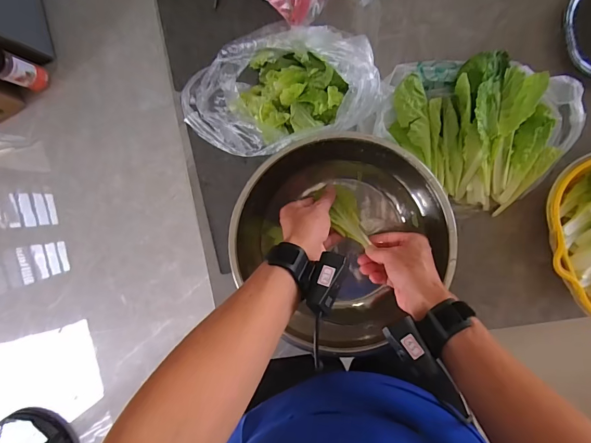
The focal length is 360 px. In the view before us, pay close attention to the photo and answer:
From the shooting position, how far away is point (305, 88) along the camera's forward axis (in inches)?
20.77

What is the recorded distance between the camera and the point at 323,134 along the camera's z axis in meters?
0.482

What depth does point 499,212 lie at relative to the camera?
526 mm

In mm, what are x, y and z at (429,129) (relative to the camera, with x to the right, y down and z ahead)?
(195, -133, 516)

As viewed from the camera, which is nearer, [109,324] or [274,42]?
[274,42]

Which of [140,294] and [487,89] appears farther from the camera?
[140,294]

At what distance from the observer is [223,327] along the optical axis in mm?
340

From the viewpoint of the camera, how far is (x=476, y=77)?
495 mm

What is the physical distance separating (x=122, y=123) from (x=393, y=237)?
3.917 ft

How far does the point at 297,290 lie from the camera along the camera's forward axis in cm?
41.2

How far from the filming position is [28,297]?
4.783 ft

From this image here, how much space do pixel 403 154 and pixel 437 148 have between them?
0.089 meters

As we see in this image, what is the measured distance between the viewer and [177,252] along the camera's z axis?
141.0cm

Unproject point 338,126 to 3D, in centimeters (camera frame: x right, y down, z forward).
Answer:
(5.8, -12.5, 47.8)

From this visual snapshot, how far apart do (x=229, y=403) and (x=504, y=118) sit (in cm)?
49.1

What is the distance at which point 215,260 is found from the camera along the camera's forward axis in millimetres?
608

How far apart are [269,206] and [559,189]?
391 millimetres

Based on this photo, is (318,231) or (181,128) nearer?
(318,231)

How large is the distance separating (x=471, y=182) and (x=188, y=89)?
442 millimetres

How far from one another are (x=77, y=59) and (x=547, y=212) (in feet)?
5.412

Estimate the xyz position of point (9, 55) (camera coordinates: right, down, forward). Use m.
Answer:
(-0.970, -0.563, 1.283)

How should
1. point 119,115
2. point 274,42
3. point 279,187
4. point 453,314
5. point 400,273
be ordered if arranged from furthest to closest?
1. point 119,115
2. point 279,187
3. point 274,42
4. point 400,273
5. point 453,314

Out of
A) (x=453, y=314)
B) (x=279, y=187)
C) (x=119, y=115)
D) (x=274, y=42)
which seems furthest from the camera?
(x=119, y=115)
